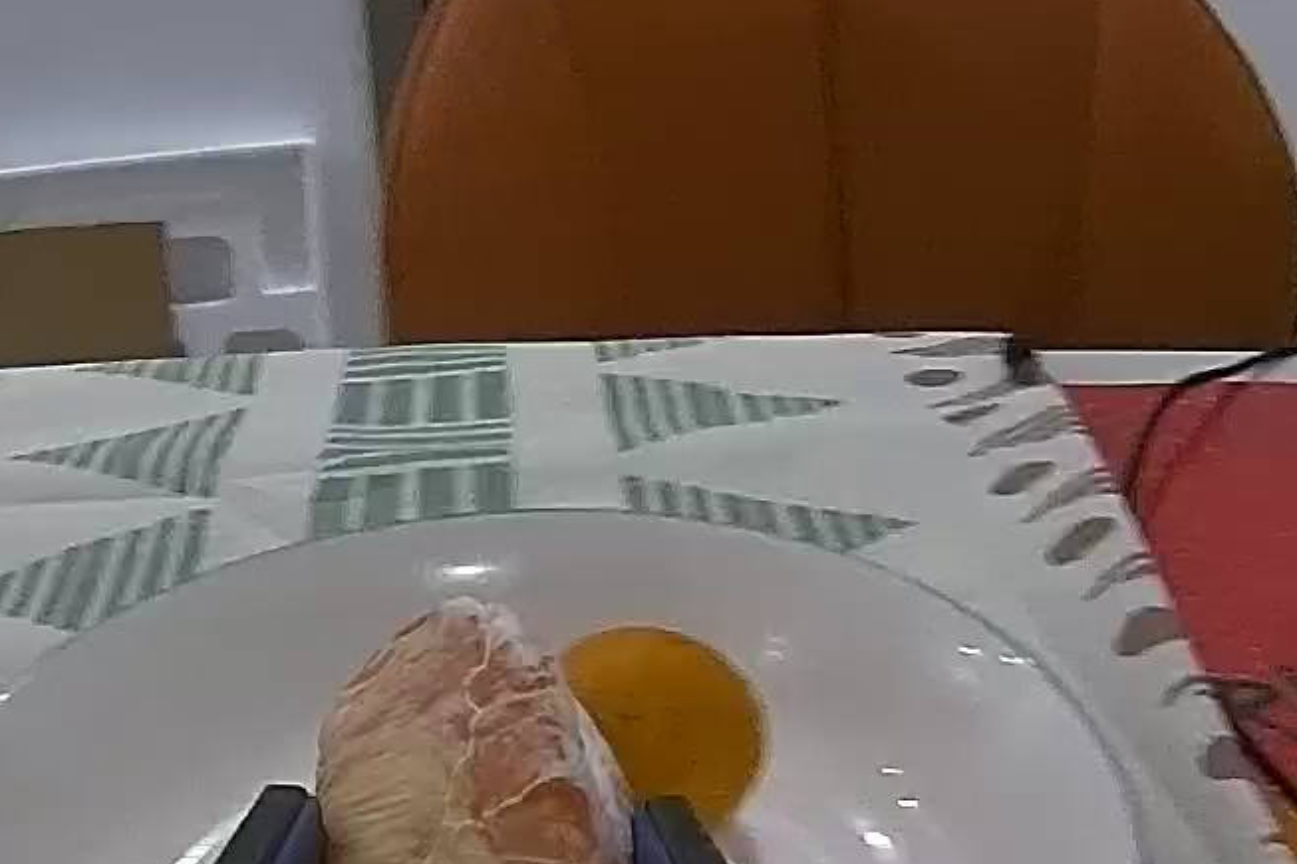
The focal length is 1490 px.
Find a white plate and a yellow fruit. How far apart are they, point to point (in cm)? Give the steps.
White plate: at (934, 765), depth ≈ 25.6 cm
Yellow fruit: at (680, 720), depth ≈ 25.7 cm
Difference across the image ≈ 4.8 cm
Depth difference = 25.7 - 25.6 = 0.1 cm
Distance = √(difference across the image² + depth difference²) = √(4.8² + 0.1²) = 4.8 cm
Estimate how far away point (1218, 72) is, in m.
0.683
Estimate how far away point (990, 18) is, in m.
0.731
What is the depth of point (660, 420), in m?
0.455
